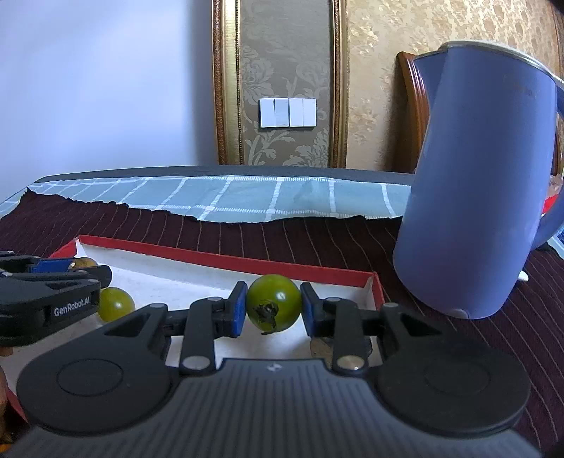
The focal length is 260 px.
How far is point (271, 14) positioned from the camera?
0.590 meters

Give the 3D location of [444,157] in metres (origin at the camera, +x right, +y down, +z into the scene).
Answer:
(0.136, -0.053, 0.173)

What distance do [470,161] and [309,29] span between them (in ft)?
2.362

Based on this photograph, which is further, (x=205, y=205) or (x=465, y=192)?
(x=205, y=205)

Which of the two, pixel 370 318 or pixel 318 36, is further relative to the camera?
pixel 318 36

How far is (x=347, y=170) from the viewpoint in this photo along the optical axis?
0.507m

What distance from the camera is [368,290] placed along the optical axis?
19.6 centimetres

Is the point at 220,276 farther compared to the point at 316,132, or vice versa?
the point at 316,132

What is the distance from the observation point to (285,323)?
4.79 inches

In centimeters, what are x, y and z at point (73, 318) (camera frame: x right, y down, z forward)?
(-10.6, 5.0, 10.2)

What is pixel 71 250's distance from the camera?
0.756 feet

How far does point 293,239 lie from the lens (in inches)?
11.64

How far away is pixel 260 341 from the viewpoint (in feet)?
0.583

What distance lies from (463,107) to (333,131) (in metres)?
0.681

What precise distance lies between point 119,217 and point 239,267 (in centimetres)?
25.2

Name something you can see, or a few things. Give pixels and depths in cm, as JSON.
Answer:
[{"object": "green round fruit", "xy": [273, 302], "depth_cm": 12.0}, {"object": "brownish fruit", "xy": [319, 347], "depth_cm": 13.2}, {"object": "loose green fruit", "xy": [115, 304], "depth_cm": 16.0}, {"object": "tall blue kettle", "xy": [472, 197], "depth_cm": 15.6}]

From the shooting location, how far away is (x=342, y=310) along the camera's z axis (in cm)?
8.8

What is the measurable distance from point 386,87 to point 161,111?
78.3 cm
